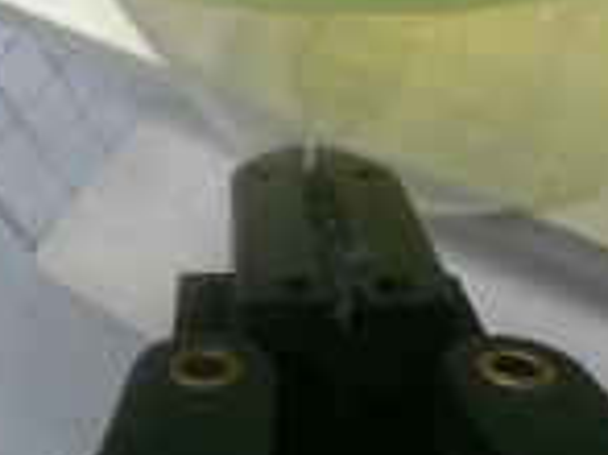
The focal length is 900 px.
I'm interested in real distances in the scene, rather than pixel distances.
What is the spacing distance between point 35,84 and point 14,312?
0.126 m

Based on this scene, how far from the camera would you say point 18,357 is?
1.178 ft

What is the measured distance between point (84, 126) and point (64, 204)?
5.0 centimetres

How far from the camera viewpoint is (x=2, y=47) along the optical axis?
1.496 ft

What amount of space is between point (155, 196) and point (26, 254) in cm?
6.4

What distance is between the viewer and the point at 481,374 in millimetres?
73

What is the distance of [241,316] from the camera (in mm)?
78

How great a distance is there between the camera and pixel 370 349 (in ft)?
0.254

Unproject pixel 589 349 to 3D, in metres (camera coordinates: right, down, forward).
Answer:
(0.092, 0.039, 0.306)

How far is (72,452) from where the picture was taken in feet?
1.093

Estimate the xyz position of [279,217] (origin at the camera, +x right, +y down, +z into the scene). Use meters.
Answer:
(-0.003, -0.001, 0.093)

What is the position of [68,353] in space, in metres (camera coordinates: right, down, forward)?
(-0.095, 0.050, 0.356)

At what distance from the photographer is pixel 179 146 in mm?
383

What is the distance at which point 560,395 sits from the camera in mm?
71

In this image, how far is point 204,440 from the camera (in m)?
0.063
